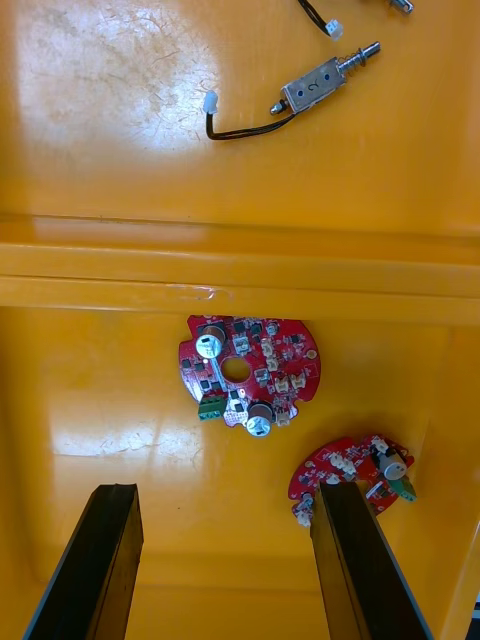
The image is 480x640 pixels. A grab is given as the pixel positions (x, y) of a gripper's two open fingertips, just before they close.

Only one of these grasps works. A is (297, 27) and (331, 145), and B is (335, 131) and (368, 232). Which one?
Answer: A

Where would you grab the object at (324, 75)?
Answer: [[307, 49], [337, 117]]

